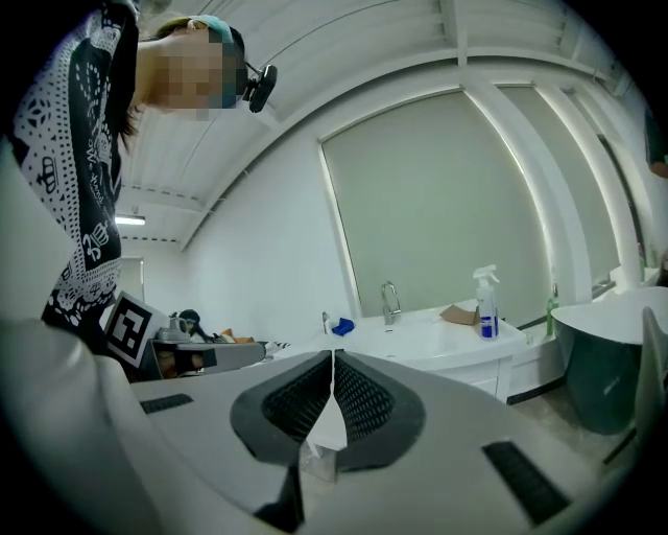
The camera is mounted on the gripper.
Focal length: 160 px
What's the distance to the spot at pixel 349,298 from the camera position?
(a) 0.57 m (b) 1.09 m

b

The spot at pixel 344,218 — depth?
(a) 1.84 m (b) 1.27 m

b

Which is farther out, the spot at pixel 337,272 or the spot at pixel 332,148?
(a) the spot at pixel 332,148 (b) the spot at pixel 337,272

a

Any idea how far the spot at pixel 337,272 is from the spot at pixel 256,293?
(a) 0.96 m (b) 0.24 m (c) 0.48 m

a

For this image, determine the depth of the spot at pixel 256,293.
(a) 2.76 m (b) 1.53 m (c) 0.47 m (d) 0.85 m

b

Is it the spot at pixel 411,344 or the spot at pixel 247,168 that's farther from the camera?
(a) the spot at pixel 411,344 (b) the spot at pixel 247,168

b

